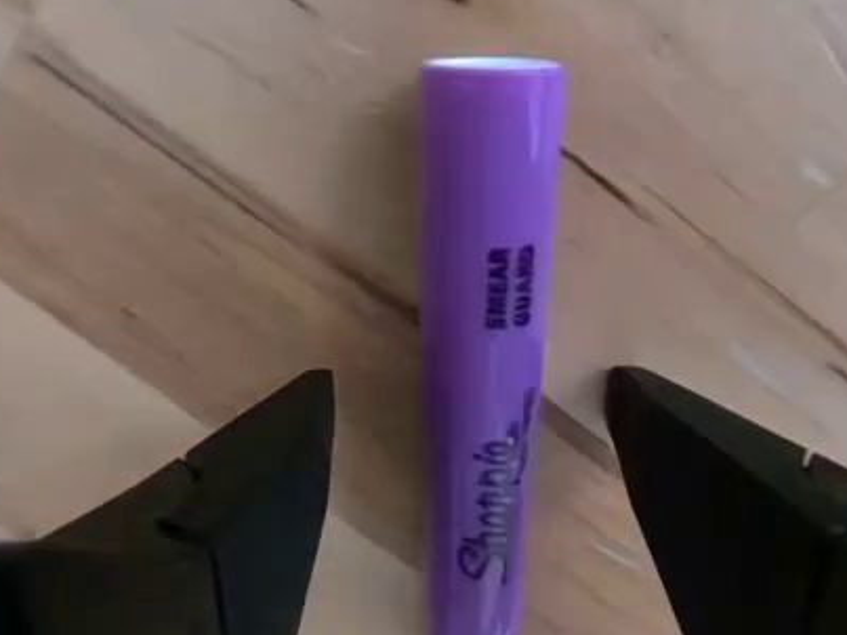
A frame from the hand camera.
Question: What's the distance between the gripper's fingertips and the purple marker in inches?
Answer: It measures 0.8in.

